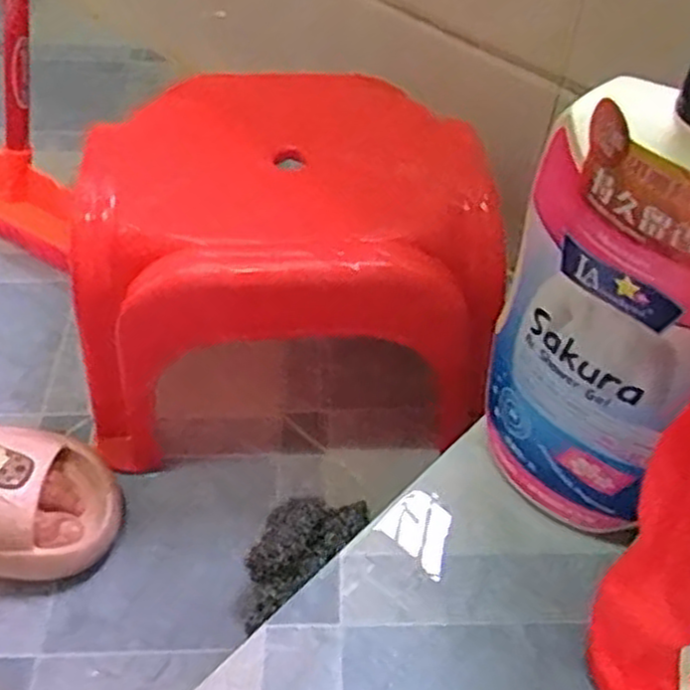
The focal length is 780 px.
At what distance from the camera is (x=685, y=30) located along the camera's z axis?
0.474 metres

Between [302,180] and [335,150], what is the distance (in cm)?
3.8

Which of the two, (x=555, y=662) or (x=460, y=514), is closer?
(x=555, y=662)

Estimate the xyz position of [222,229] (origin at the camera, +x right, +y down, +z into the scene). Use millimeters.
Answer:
(-90, -85, 579)

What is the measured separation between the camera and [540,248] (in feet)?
1.254

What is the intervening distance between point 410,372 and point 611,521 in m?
0.288

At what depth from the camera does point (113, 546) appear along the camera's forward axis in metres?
0.633

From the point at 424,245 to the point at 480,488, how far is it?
0.184m

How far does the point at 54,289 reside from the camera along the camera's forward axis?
2.625 feet

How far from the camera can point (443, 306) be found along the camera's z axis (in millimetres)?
563

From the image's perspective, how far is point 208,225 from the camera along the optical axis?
22.91 inches

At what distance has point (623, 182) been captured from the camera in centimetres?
31.0

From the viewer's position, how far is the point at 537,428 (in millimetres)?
442

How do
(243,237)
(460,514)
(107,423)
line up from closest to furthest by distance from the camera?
(460,514) → (243,237) → (107,423)

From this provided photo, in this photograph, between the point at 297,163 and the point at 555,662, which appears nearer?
the point at 555,662

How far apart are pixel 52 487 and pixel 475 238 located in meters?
0.387

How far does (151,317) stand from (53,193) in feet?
0.990

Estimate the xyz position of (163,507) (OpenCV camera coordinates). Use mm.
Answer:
(-153, 137, 671)

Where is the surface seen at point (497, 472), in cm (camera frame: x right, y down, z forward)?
(9.7, 8.1, 49.3)

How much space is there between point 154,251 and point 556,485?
32.7 cm

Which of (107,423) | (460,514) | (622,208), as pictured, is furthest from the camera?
(107,423)

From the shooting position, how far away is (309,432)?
0.717 m

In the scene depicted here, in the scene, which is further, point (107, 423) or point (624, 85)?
point (107, 423)
